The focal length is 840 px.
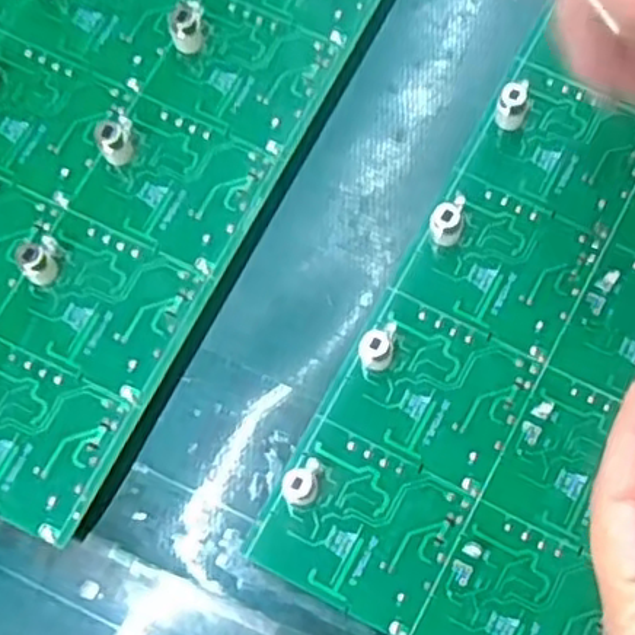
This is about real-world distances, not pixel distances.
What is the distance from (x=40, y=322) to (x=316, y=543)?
108 mm

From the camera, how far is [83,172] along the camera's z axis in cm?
28.1

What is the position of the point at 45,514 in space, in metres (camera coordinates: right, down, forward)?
(-0.077, 0.057, 0.243)

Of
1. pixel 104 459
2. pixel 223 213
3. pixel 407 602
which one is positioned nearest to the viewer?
pixel 407 602

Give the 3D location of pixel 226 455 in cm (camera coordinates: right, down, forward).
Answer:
(-2.7, 4.2, 25.4)

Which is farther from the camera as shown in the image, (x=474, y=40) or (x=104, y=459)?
(x=474, y=40)

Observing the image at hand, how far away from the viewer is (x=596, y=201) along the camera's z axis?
0.26 meters

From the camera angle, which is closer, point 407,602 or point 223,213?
point 407,602

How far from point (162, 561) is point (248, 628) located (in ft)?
0.10

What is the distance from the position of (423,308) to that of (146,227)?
90mm

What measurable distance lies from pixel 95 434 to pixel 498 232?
137 mm

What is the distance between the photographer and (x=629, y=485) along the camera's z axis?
19.0 cm

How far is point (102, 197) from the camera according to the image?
0.28 meters

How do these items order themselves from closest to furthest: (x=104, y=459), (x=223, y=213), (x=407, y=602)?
1. (x=407, y=602)
2. (x=104, y=459)
3. (x=223, y=213)

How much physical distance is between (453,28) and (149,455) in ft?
0.59

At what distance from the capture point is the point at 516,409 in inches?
9.57

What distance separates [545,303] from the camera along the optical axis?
254 millimetres

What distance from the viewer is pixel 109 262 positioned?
26.9cm

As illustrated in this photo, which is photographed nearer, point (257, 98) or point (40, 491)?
point (40, 491)

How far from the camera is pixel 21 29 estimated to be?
30.0cm

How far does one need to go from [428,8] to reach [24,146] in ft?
0.48

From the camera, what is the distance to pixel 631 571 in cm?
18.8

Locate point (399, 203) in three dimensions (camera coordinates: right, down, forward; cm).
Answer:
(2.7, -3.7, 27.8)
